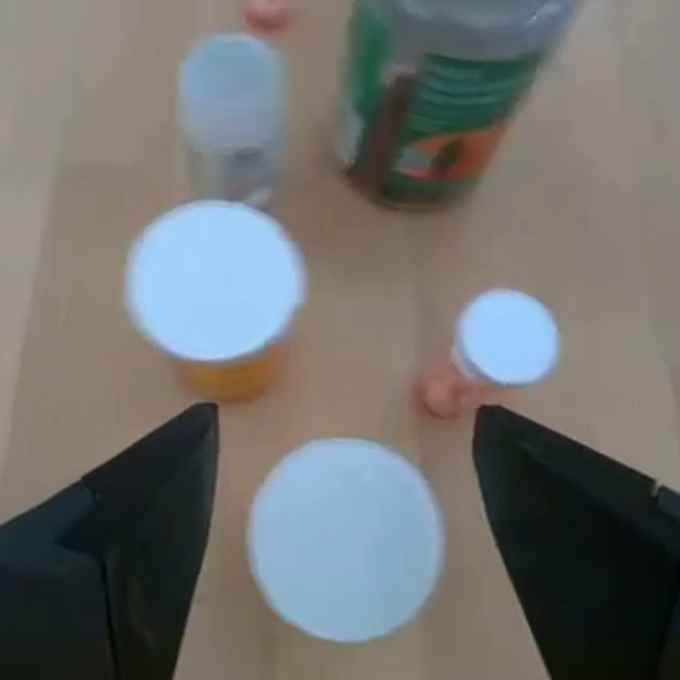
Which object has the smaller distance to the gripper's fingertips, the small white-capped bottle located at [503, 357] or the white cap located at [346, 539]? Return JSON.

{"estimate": "white cap"}

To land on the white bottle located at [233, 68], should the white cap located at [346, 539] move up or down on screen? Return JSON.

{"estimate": "up"}

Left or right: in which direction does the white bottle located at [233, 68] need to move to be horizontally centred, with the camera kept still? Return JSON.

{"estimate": "right"}

